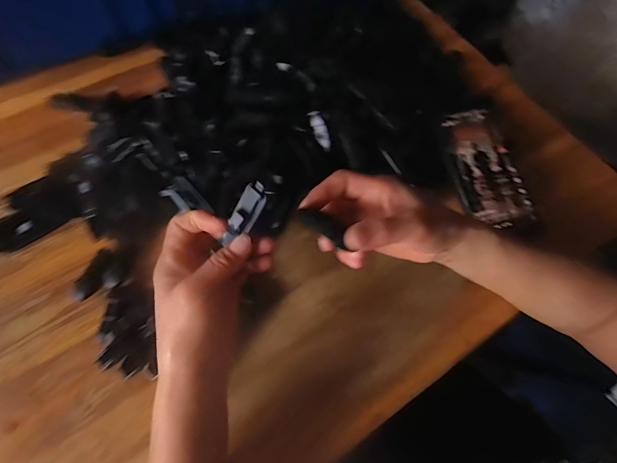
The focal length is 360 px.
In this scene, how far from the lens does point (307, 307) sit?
14.24 inches

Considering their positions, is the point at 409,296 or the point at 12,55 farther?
the point at 12,55

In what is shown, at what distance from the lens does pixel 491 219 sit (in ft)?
1.290

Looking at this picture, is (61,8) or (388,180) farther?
(61,8)

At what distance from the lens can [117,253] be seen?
369 millimetres

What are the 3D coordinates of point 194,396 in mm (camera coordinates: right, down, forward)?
(-76, 110, 244)

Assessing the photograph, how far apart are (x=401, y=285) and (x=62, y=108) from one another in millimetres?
445

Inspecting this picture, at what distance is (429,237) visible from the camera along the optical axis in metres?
0.270

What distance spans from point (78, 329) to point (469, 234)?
0.362 meters

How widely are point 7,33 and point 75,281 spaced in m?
0.324

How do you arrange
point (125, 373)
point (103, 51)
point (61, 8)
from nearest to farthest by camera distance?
point (125, 373) < point (61, 8) < point (103, 51)

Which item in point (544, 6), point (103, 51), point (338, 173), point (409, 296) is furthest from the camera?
point (544, 6)

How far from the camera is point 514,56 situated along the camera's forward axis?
0.856m

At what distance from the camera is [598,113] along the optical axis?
2.907ft

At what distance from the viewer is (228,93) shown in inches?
15.69

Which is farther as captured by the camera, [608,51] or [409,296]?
[608,51]

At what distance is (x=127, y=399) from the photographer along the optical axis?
0.322 m

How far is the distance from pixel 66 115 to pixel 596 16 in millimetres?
980

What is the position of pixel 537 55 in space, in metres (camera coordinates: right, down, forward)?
(0.528, -0.406, 0.837)

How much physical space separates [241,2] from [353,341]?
47.6 centimetres

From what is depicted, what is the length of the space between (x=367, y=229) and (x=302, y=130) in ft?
0.624

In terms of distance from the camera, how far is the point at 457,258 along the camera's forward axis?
311mm

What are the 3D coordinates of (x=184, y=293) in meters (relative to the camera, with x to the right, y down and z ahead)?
(-0.082, 0.041, 0.241)
